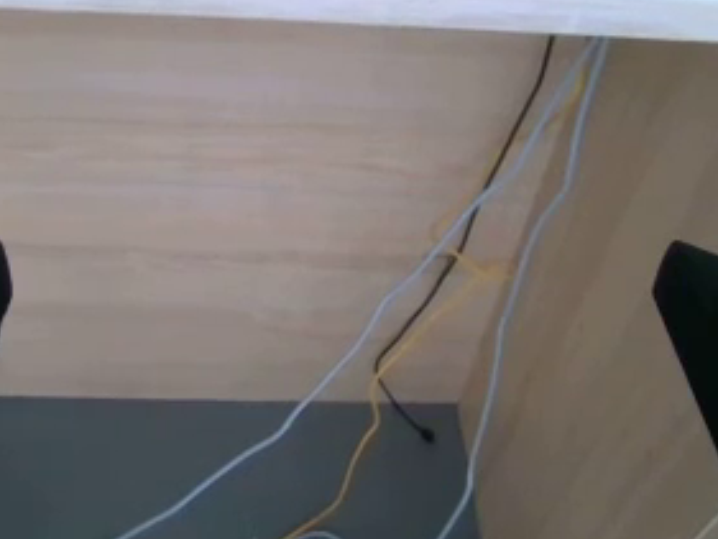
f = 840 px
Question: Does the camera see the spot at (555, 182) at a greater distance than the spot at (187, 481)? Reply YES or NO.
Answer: NO.

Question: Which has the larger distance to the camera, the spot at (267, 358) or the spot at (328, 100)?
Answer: The spot at (267, 358).

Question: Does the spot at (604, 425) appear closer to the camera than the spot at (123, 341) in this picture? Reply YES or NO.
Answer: YES.

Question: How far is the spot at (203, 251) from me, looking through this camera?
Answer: 107.0 cm.

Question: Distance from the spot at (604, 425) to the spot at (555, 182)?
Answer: 27.9 cm.

